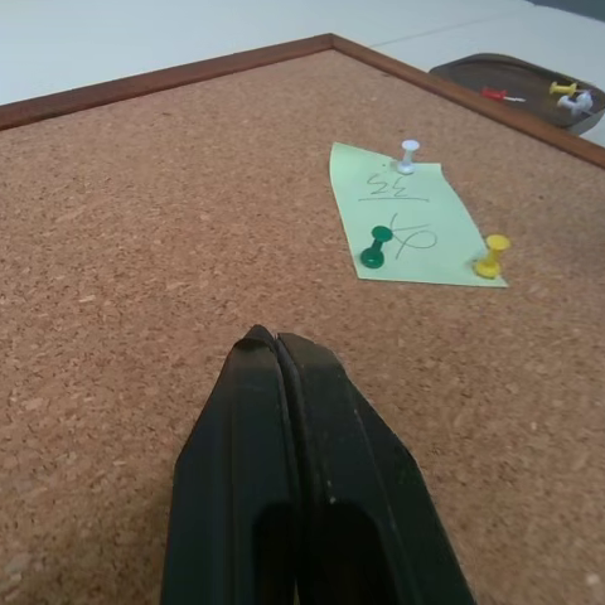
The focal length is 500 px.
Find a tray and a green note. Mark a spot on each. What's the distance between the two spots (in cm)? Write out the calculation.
Tray: at (484, 69), depth ≈ 30.4 cm
Green note: at (414, 230), depth ≈ 18.1 cm
Difference across the image ≈ 14.8 cm
Depth difference = 30.4 - 18.1 = 12.3 cm
Straight-line distance = sqrt(difference across the image^2 + depth difference^2) = sqrt(14.8^2 + 12.3^2) = 19.2 cm
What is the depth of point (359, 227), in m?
0.179
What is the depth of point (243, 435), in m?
0.065
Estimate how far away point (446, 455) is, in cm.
11.8
